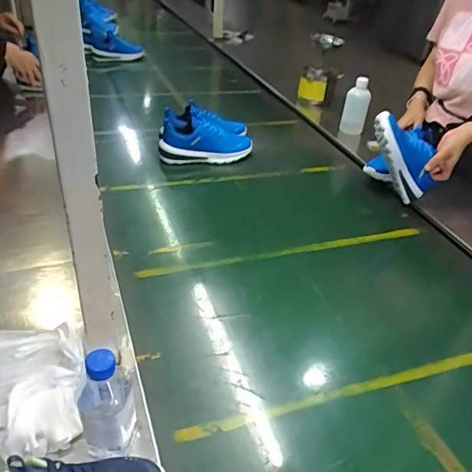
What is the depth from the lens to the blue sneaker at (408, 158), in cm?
102.8
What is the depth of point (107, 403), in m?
0.502
